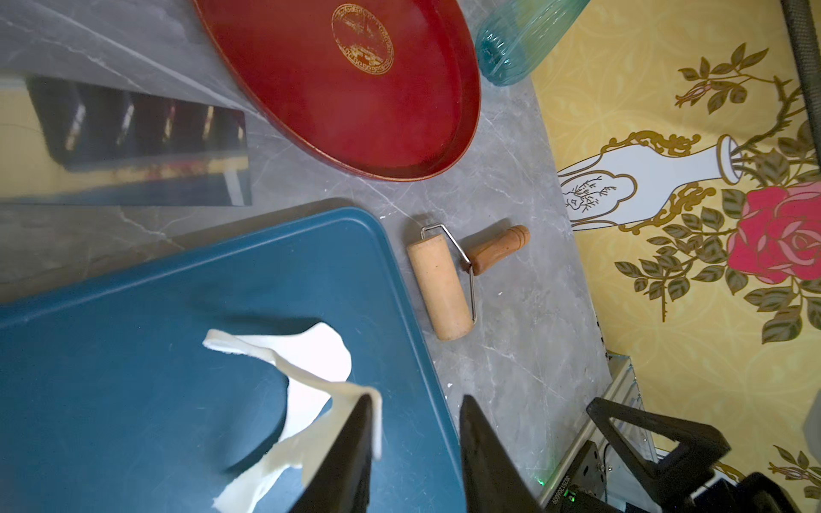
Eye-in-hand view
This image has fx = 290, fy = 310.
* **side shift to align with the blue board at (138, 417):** 0.159 m to the left
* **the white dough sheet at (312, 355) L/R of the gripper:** left
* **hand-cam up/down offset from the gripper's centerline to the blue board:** 0.069 m down
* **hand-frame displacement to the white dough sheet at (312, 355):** 0.077 m to the left; 0.079 m down; 0.098 m forward
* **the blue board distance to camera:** 0.165 m
